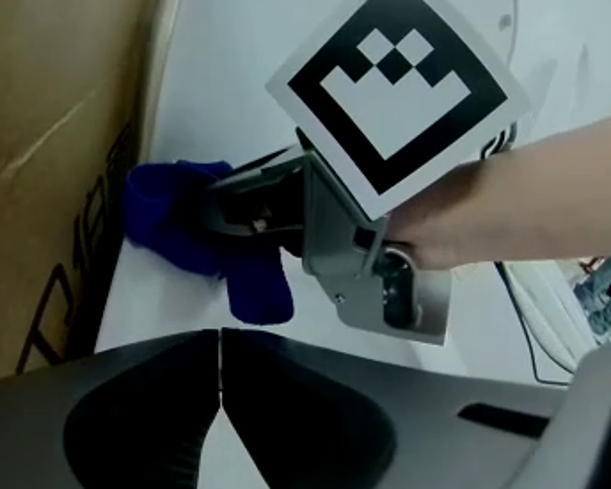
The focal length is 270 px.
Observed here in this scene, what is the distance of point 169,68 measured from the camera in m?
0.166

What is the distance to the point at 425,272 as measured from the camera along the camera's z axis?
16.9 cm

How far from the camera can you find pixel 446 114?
0.098 m

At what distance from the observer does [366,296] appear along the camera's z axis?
161 mm

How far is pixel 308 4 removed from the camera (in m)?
0.171

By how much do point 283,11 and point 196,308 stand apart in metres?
0.248

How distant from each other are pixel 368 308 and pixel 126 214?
6.77 inches

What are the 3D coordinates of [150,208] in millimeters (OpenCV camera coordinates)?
(-101, -21, 154)

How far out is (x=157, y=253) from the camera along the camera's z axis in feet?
0.625

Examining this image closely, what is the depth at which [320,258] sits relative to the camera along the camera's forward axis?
0.139 metres

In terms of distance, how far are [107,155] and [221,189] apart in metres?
0.118

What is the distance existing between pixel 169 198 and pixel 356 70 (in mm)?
133

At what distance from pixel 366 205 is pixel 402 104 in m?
0.044

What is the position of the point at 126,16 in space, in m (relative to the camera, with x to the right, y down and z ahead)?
(-0.106, -0.147, 0.107)

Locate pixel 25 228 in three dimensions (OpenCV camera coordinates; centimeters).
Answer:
(-10.6, -0.1, 6.8)

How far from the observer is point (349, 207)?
12.4 centimetres

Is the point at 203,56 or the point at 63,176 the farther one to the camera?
the point at 203,56

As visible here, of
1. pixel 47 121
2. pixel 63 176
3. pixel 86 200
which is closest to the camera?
pixel 47 121

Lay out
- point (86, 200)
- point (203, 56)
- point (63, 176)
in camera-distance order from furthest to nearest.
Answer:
point (203, 56) → point (86, 200) → point (63, 176)

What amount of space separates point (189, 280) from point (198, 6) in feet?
0.716

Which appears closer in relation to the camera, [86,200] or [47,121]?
[47,121]

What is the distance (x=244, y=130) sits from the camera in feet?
0.766
